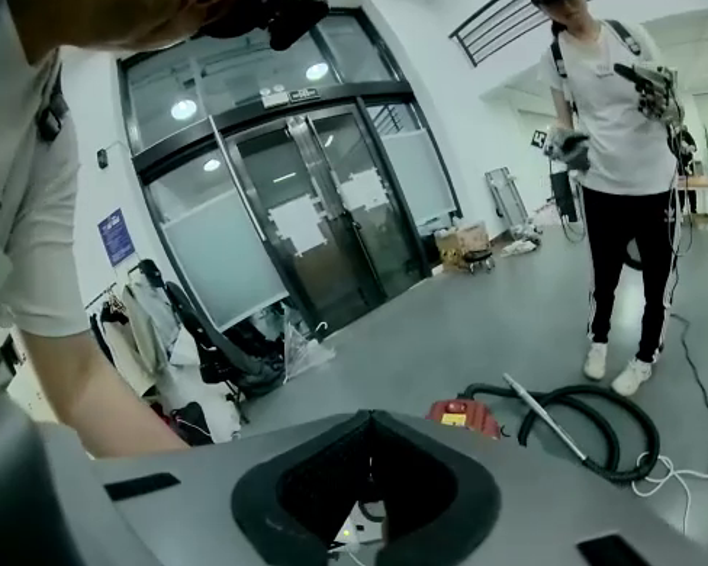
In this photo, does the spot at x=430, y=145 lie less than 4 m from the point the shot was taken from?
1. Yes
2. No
1.
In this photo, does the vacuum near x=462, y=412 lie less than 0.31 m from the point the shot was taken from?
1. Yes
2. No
2.
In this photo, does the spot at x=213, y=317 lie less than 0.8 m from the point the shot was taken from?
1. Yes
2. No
2.
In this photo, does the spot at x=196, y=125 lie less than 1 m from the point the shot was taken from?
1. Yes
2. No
2.
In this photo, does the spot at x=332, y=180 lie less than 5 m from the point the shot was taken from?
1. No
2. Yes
2.
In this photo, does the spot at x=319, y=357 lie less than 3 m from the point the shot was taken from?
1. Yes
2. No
1.
